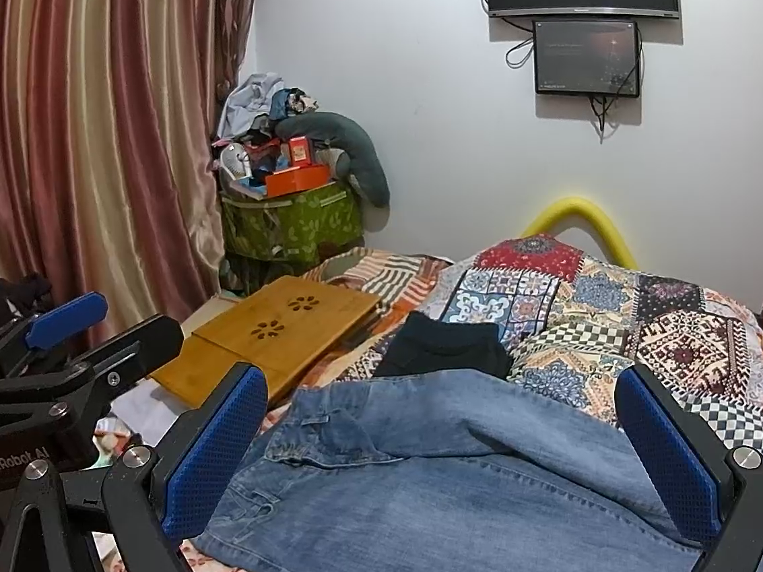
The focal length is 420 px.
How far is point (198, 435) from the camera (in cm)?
7.6
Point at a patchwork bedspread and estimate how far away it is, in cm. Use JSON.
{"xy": [576, 319], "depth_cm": 75.2}
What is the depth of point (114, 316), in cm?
127.3
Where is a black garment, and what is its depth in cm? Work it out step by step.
Pixel: (426, 346)
Endpoints: (389, 344), (503, 345)
Size in pixels = √((503 - 389)² + (345 - 344)²) = 114 px
True size ≈ 20.0 cm
Depth = focal length × true size / size in pixels = 420 × 20.0 / 114 = 73.7 cm
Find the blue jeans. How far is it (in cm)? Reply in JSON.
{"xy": [452, 507], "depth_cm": 34.1}
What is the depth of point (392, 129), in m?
1.838
